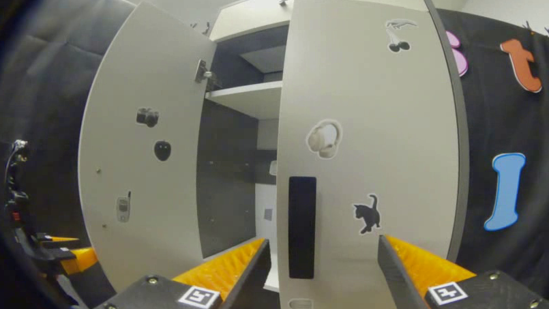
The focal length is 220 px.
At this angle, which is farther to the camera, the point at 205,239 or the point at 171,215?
the point at 205,239

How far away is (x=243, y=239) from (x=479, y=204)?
0.776 m

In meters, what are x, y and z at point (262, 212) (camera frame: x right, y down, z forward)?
(-0.045, 0.222, 0.718)

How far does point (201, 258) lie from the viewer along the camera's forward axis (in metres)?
0.462

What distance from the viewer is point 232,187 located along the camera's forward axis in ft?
2.013

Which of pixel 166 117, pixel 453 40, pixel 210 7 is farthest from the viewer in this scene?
pixel 210 7

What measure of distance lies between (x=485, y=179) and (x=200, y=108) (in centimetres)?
83.8

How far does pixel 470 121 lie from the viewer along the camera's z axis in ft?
1.507

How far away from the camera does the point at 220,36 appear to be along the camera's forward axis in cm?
45.4

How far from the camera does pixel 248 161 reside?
69.0 cm

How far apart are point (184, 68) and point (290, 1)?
0.291 meters

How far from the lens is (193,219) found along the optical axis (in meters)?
0.460

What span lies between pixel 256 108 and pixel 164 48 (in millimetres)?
315

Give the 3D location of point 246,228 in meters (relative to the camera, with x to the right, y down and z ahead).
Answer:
(-0.100, 0.272, 0.672)

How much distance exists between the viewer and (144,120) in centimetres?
34.2

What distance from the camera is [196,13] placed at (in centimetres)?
87.3
